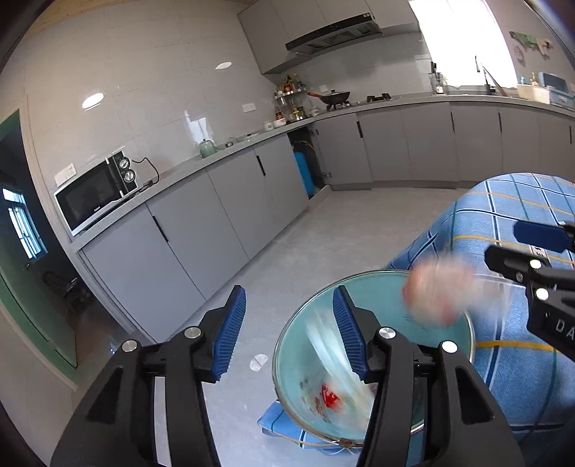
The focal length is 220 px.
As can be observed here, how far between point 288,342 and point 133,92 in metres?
1.942

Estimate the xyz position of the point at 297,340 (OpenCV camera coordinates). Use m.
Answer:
(0.012, 0.135, 0.266)

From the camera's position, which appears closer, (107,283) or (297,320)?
(297,320)

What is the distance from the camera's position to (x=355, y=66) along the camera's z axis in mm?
1796

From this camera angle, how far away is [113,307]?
1162 millimetres

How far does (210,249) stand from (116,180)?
668 mm

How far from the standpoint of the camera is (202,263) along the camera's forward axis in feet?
3.917

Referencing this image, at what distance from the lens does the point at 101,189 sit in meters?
0.811

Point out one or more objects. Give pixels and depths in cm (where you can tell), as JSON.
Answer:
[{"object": "teal metal basin", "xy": [377, 298], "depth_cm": 30.1}, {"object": "pale tied bag", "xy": [334, 352]}]

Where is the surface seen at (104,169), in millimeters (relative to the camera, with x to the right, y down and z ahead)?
(-934, -338, 800)

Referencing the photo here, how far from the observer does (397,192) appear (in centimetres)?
177.7

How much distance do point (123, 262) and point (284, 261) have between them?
3.256 ft

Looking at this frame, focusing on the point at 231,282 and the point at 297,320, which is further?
the point at 231,282

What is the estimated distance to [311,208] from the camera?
6.709 feet

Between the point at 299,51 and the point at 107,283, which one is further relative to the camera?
the point at 299,51

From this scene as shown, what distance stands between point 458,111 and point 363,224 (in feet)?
4.055

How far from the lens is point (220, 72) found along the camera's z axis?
1.694 metres

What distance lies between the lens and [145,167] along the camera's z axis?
1.355m
